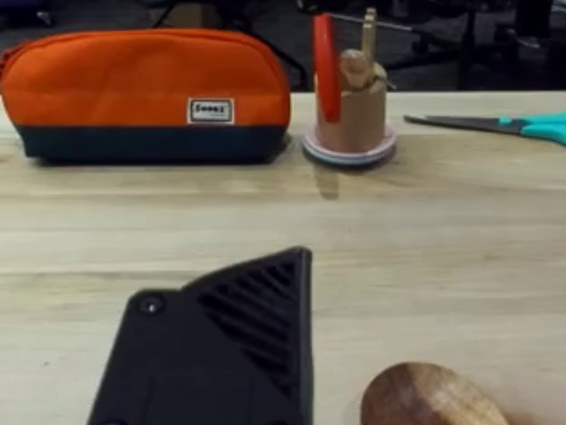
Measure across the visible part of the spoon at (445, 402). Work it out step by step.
Real size ~ 6.9 cm
Edges: (361, 402), (492, 402)
Size in the image = 492 - 361 = 131 px
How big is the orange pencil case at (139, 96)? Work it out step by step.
Real size ~ 23.0 cm
Edges: (2, 96), (289, 96)
Size in the image = 289 - 2 = 287 px
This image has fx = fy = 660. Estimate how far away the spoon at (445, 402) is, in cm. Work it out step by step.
Depth = focal length * real size / size in the image = 660 * 6.9 / 131 = 34.8 cm
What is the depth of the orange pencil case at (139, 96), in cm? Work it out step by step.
Depth = focal length * real size / size in the image = 660 * 23.0 / 287 = 52.9 cm
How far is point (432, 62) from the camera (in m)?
2.703
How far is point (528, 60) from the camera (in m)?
2.856
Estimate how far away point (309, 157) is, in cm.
56.3
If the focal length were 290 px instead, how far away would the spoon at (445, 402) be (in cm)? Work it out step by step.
Depth = focal length * real size / size in the image = 290 * 6.9 / 131 = 15.3 cm
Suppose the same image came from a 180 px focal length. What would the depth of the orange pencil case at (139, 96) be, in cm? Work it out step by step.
Depth = focal length * real size / size in the image = 180 * 23.0 / 287 = 14.4 cm
